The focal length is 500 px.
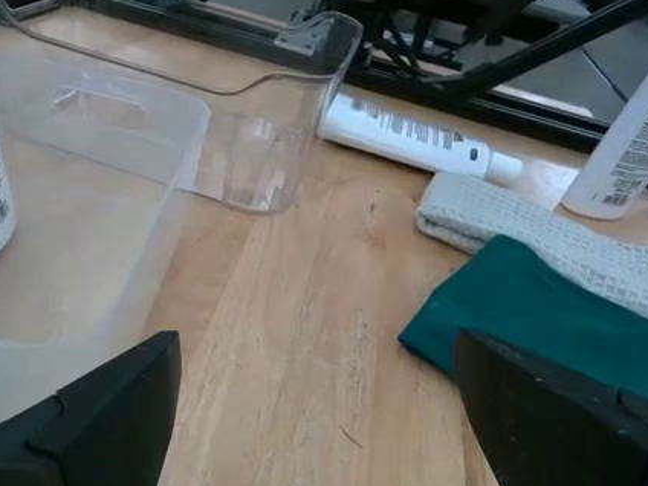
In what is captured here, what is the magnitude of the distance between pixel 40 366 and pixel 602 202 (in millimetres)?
468

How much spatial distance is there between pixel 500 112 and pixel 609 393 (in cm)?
57.5

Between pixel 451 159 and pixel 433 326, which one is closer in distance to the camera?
pixel 433 326

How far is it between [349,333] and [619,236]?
305 millimetres

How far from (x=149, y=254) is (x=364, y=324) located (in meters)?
0.139

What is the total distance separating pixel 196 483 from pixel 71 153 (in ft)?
0.764

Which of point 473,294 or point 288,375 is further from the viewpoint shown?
point 473,294

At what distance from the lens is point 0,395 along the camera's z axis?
14.5cm

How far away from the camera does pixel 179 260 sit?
0.293m

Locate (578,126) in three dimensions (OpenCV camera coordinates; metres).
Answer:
(0.298, -0.138, 0.624)

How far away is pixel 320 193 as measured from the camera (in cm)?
39.5

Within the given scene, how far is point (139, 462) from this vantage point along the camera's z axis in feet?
0.256

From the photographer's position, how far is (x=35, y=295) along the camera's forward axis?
24.1cm

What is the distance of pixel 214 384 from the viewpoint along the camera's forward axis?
0.765ft

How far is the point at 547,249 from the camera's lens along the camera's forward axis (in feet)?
1.158

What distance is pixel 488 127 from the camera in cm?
60.5

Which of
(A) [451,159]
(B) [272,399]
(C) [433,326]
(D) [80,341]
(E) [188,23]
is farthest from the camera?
(E) [188,23]

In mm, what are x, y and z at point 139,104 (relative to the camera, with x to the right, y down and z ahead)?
(-107, -80, 280)

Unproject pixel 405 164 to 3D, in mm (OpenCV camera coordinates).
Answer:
(72, -71, 461)

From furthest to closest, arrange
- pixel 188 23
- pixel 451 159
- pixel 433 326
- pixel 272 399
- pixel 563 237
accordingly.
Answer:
1. pixel 188 23
2. pixel 451 159
3. pixel 563 237
4. pixel 433 326
5. pixel 272 399

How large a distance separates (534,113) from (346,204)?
13.79 inches

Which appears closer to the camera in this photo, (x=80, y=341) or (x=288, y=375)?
(x=80, y=341)

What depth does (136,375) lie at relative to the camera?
0.256ft
